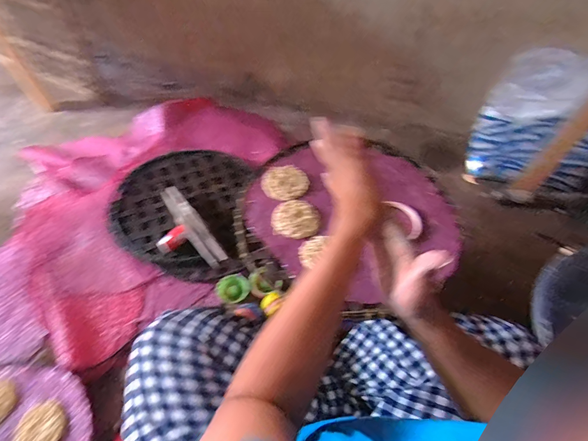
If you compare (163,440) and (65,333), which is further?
(65,333)

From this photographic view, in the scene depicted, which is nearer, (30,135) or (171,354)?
(171,354)

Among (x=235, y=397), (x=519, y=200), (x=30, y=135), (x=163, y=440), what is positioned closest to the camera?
(x=235, y=397)

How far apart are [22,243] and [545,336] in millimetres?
1068

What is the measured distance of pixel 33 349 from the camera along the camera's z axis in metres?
0.64

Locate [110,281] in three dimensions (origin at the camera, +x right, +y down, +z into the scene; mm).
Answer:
(-403, 133, 694)

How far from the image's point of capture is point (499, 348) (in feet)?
1.47

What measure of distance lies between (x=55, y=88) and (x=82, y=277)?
0.72 m

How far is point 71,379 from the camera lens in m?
0.55

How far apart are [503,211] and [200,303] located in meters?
0.81

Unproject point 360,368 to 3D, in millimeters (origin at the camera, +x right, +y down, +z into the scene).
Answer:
(107, 238, 508)

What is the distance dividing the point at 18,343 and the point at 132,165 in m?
0.48

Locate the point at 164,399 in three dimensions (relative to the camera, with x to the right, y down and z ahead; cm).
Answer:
(-16.3, 22.5, 39.7)

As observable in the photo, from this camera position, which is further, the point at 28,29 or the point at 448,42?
the point at 28,29

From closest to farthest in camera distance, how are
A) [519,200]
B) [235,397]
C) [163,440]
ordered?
[235,397], [163,440], [519,200]

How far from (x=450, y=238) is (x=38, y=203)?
960 millimetres

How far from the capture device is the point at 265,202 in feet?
1.90

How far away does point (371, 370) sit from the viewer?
0.50 meters

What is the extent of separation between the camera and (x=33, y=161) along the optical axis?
0.91 metres

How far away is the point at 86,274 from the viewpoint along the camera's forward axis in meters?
0.70

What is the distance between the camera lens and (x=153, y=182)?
0.84m

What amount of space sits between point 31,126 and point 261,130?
713 millimetres

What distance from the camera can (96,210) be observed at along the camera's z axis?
0.78m
